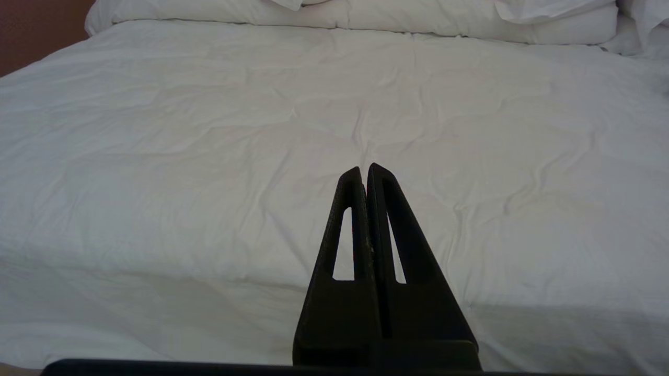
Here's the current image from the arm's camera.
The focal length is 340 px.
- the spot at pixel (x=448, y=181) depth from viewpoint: 54.3 centimeters
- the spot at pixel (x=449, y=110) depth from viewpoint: 72.5 centimeters
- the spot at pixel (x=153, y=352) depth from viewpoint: 54.7 centimeters
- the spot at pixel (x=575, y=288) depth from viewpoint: 41.9 centimeters
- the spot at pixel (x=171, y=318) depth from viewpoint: 49.4 centimeters
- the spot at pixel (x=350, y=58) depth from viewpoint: 92.4 centimeters
